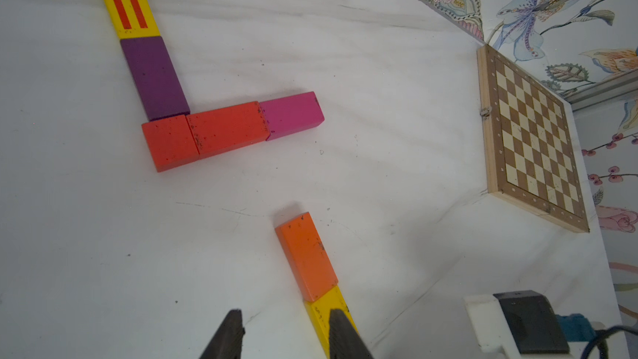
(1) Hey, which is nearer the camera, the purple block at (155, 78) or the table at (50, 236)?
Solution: The table, I think.
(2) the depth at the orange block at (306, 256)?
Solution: That's 19.5 cm.
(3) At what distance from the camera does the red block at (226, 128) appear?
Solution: Maybe 19.1 cm.
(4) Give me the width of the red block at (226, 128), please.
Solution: About 3.2 cm, judging by the image.
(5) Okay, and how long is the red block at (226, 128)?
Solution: close to 5.7 cm
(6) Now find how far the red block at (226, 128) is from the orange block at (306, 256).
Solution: Estimated: 11.2 cm.
